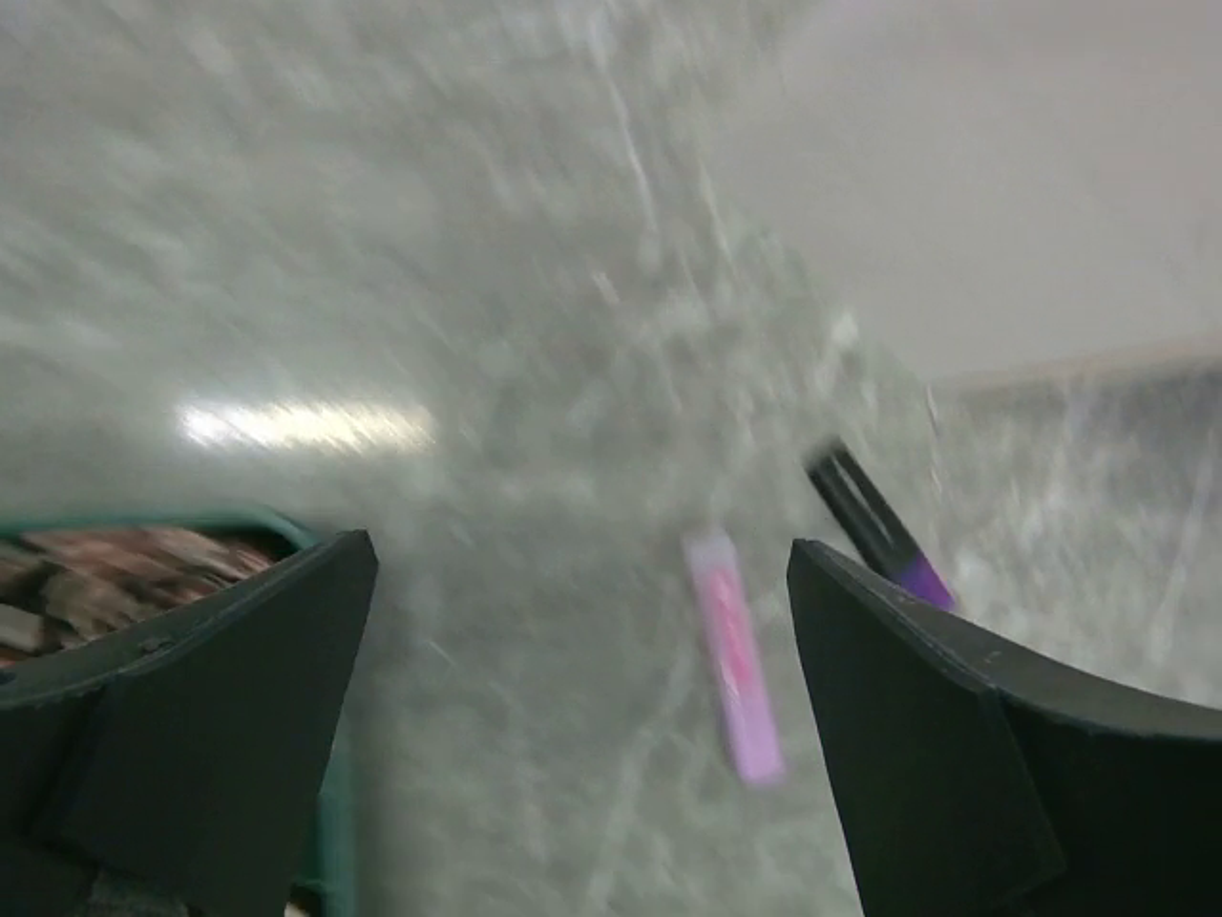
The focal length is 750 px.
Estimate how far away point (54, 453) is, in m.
0.288
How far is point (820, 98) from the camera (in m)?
0.281
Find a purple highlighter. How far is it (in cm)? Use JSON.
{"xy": [884, 545], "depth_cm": 36.8}
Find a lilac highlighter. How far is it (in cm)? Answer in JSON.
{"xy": [711, 553], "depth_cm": 36.0}
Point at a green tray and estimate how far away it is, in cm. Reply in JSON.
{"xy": [329, 870], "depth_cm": 24.6}
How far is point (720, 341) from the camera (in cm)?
36.4
